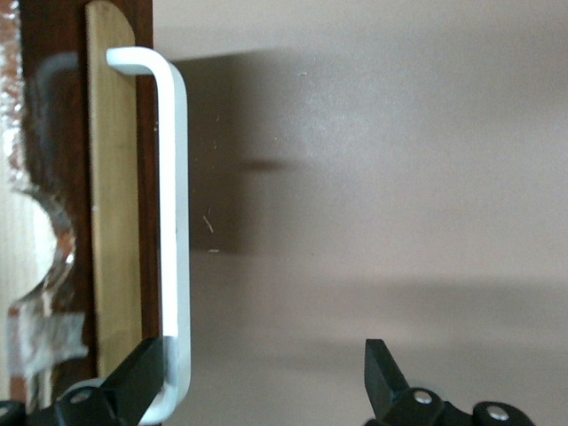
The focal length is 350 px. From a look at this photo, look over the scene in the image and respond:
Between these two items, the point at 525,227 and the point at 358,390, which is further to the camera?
the point at 358,390

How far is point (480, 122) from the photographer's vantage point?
245mm

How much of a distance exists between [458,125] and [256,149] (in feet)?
0.51

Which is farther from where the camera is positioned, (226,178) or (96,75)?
(226,178)

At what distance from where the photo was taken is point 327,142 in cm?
27.3

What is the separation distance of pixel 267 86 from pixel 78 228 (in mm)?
194

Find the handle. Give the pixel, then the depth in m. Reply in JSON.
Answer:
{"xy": [174, 223], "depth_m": 0.146}

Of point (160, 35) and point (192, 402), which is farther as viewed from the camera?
point (192, 402)

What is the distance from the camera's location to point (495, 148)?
0.24 meters

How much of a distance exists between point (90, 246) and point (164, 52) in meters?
0.23

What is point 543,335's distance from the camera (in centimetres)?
24.5

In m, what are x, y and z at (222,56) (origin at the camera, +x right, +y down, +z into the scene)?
(-0.055, -0.136, 0.290)

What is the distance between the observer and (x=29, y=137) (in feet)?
0.41

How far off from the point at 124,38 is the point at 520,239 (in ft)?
0.91

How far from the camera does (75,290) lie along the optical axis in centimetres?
13.9

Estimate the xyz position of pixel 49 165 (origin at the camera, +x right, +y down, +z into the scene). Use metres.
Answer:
(-0.092, -0.020, 0.132)

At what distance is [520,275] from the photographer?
0.807ft

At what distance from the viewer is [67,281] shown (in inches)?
5.36
